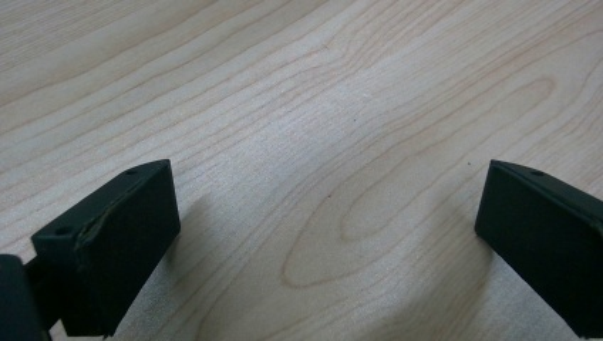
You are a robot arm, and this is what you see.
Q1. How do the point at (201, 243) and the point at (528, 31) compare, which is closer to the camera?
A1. The point at (201, 243) is closer.

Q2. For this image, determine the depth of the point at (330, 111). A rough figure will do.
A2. Maybe 91 millimeters.

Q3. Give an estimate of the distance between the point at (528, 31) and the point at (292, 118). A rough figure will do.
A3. It's about 89 millimeters.

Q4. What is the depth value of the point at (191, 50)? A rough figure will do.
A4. Close to 100 millimeters.

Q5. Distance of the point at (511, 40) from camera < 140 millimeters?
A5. yes

